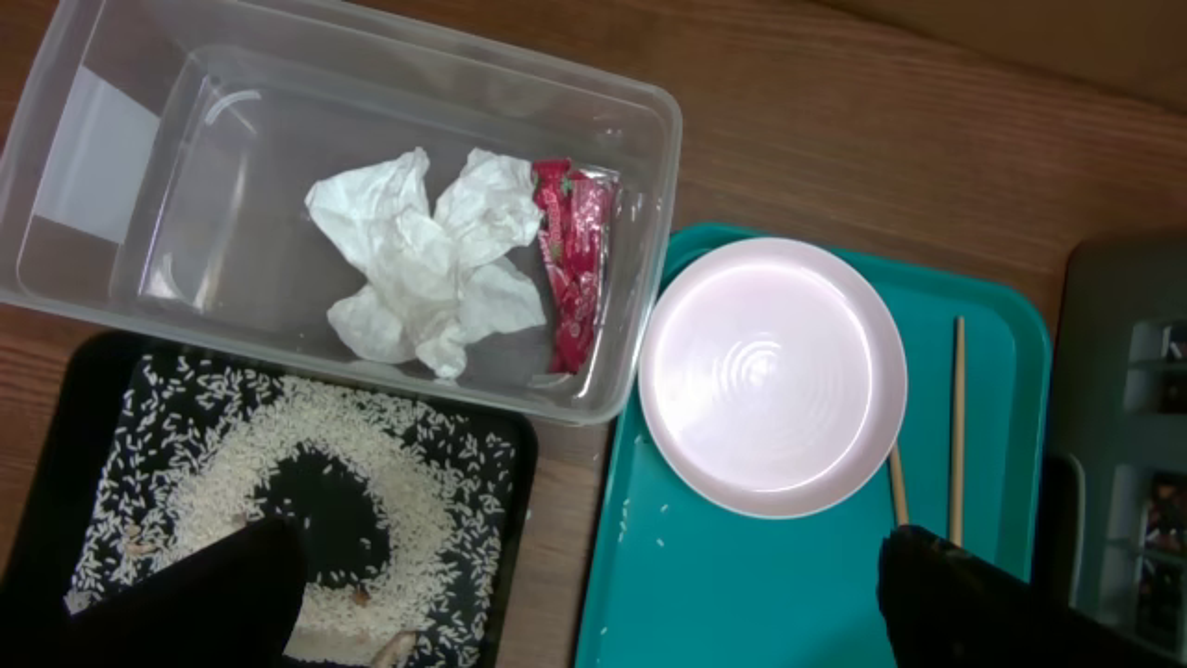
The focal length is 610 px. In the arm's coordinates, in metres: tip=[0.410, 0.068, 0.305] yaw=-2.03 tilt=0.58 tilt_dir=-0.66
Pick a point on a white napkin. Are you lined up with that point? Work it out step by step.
White napkin: at (442, 295)
Spot straight below the gripper: (532, 440)
Gap right in the picture ≈ -0.057 m
Gap up in the picture ≈ 0.087 m
Picture right, in the arm's axes = (cos(yaw), sin(yaw)) = (cos(-2.03), sin(-2.03)) = (-0.443, -0.896)
Picture up, in the arm's axes = (-sin(yaw), cos(yaw)) = (0.896, -0.443)
Move = gap right · picture right + gap up · picture up = -0.057 · (-0.443, -0.896) + 0.087 · (0.896, -0.443) = (0.103, 0.013) m
Goal = tip + move = (0.410, 0.068) + (0.103, 0.013) = (0.513, 0.081) m
Distance to move = √(0.103² + 0.013²) = 0.104 m
Lined up (within 0.02 m)? 0.104 ≥ 0.02, so no
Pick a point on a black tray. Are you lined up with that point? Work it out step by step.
Black tray: at (47, 548)
Spot straight below the gripper: (532, 440)
Gap right in the picture ≈ -0.284 m
Gap up in the picture ≈ -0.064 m
Picture right, in the arm's axes = (cos(yaw), sin(yaw)) = (cos(-2.03), sin(-2.03)) = (-0.443, -0.896)
Picture up, in the arm's axes = (-sin(yaw), cos(yaw)) = (0.896, -0.443)
Move = gap right · picture right + gap up · picture up = -0.284 · (-0.443, -0.896) + (-0.064) · (0.896, -0.443) = (0.068, 0.283) m
Goal = tip + move = (0.410, 0.068) + (0.068, 0.283) = (0.478, 0.351) m
Distance to move = √(0.068² + 0.283²) = 0.291 m
Lined up (within 0.02 m)? 0.291 ≥ 0.02, so no
